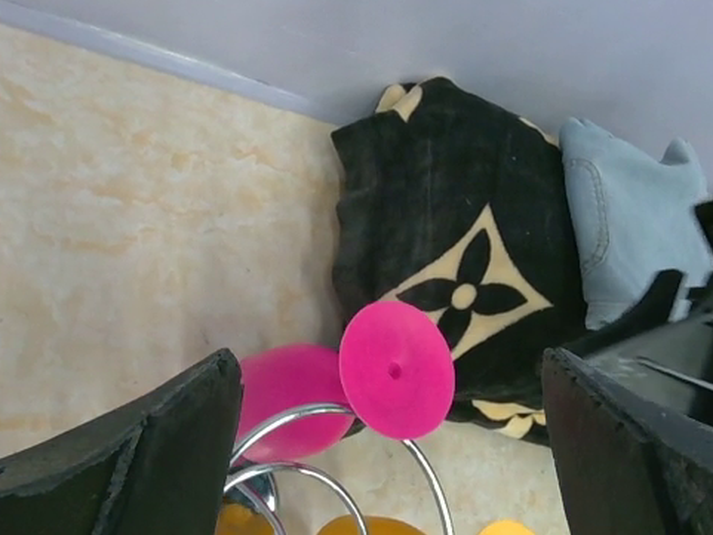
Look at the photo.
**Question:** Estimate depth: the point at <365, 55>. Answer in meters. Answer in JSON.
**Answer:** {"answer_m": 0.592}

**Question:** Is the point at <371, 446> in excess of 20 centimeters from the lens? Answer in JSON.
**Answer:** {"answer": true}

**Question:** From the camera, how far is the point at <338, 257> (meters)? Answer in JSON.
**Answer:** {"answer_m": 0.535}

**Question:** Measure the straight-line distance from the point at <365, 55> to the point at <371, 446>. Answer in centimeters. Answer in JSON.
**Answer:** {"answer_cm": 39.1}

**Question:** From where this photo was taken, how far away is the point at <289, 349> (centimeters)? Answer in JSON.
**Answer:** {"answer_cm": 38.9}

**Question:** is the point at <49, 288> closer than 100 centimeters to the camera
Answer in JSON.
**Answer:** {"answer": true}

